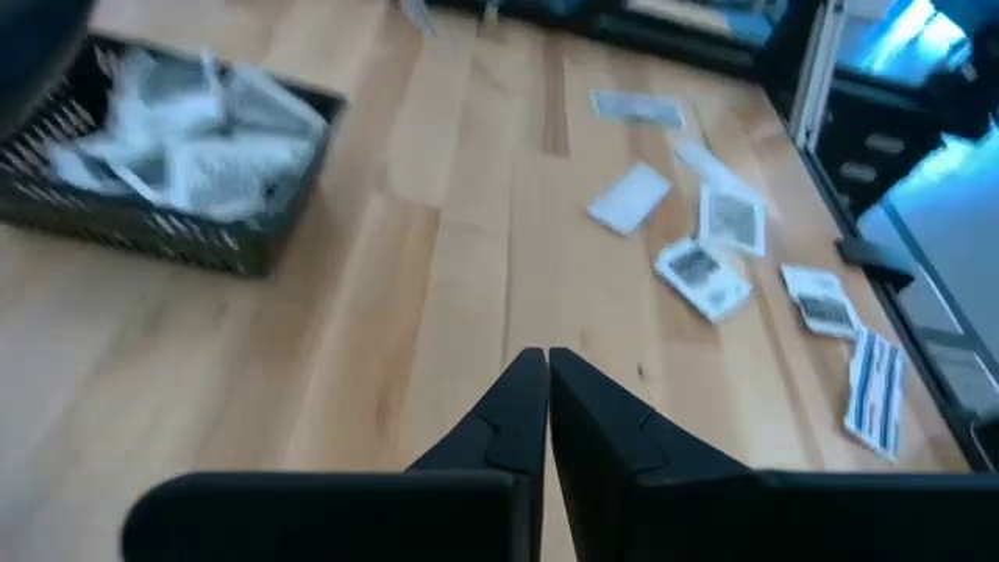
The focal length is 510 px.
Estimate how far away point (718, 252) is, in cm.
35.2
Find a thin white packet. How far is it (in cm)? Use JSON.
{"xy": [709, 283], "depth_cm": 32.9}
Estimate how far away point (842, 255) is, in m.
0.384
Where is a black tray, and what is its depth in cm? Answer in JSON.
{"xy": [238, 248], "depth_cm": 22.9}
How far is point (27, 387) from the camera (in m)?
0.203
